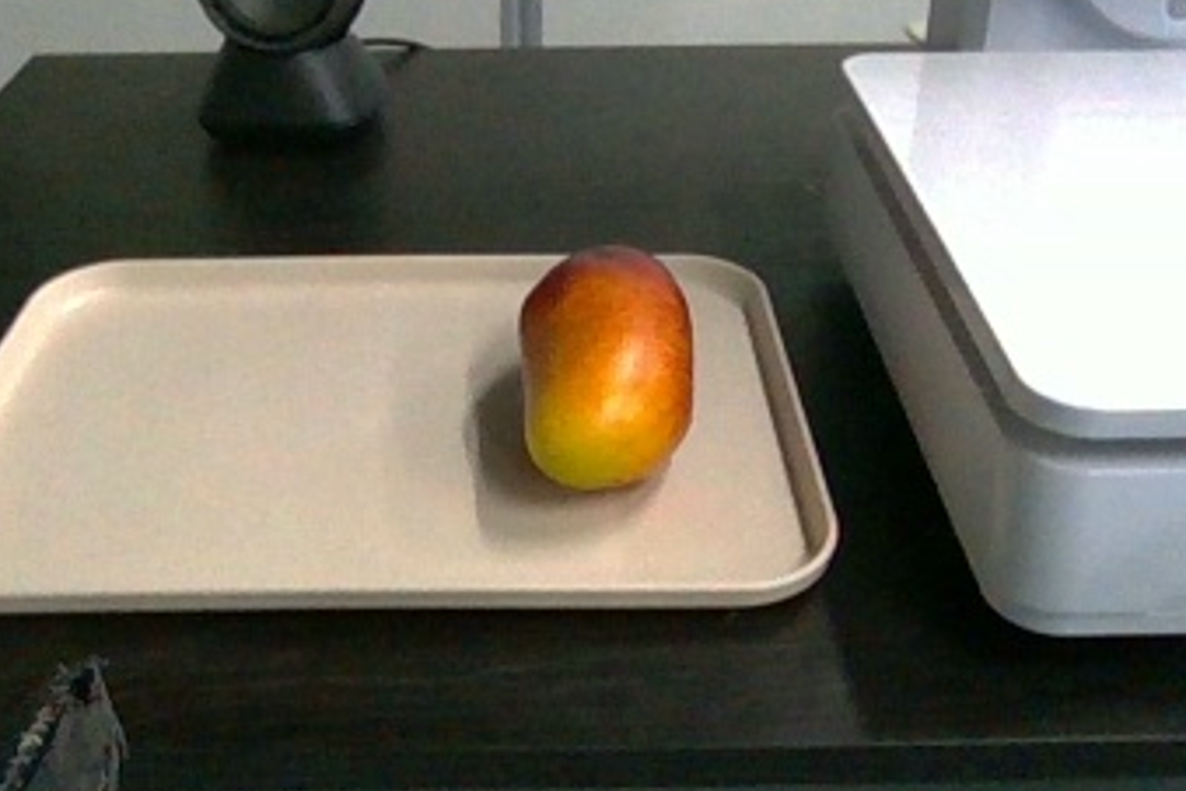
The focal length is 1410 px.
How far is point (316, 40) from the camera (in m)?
0.73
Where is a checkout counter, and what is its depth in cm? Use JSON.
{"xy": [446, 712], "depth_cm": 39.3}
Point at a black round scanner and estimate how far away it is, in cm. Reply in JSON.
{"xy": [281, 5], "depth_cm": 72.7}
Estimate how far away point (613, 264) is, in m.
0.49
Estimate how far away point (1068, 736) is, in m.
0.38
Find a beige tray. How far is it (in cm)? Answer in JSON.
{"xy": [204, 446], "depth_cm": 50.0}
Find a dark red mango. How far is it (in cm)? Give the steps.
Location: (603, 369)
Edge pixels: (519, 369), (694, 369)
Apparent span = 694 − 519 = 175 px
True span ≈ 5.8 cm
Distance = focal length × true span / apparent span = 1410 × 5.8 / 175 = 46.7 cm
